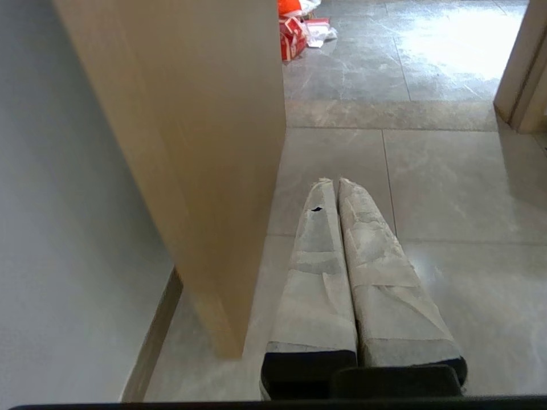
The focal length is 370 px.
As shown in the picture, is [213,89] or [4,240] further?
[213,89]

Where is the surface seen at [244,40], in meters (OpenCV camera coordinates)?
(-0.062, -0.358, 0.818)

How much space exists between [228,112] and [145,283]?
1.388ft

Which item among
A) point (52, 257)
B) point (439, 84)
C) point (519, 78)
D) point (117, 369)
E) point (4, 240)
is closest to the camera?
point (4, 240)

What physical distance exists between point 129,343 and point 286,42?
1.723 m

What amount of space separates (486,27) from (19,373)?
283.0 centimetres

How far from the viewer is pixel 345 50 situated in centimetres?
214.2

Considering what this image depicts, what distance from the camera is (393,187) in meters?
1.245

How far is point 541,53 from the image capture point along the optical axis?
125.1 centimetres

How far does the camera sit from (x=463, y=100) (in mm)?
1637

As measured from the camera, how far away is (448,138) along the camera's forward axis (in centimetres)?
142.9

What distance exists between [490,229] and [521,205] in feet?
0.550

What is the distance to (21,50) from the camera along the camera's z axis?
20.04 inches

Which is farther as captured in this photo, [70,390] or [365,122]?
[365,122]

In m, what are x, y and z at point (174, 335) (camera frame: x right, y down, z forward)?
(-0.238, 0.316, 0.917)

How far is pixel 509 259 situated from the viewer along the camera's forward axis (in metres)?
0.984

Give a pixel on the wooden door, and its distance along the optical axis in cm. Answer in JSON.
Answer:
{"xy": [194, 143], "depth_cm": 53.8}

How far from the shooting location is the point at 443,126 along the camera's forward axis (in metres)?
1.501
